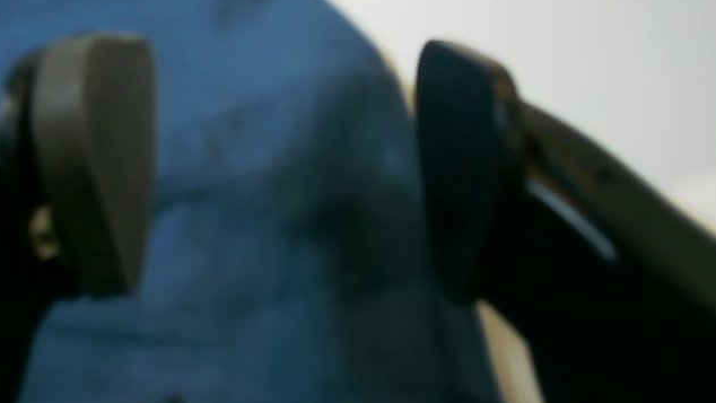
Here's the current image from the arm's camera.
Prompt: So how far away from us is point column 321, row 171 in this picture, in centimeters? Tell me briefly.
Response: About 16.4 cm from the camera.

Prompt: whats closer to the camera point column 54, row 261 or point column 712, row 6
Tell me briefly.
Response: Point column 54, row 261 is closest.

Prompt: How far is point column 409, row 38 located from point column 230, row 341, in centimeters? Tell me briefly.
Response: 9.2 cm or so.

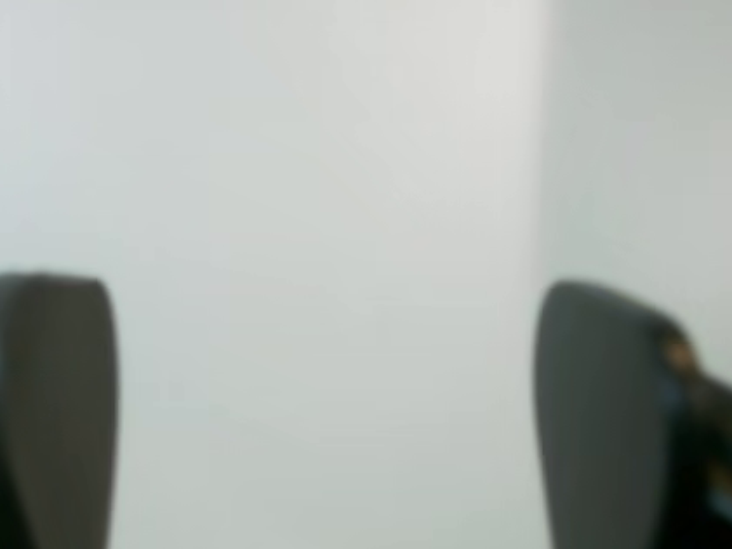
Prompt: So how far away from us is point column 47, row 211 in this picture, in centimeters? Tell me briefly.
Response: About 21.6 cm from the camera.

Prompt: How far is point column 32, row 296 located from point column 579, row 379, in centimeters? Tell me briefly.
Response: 5.6 cm or so.

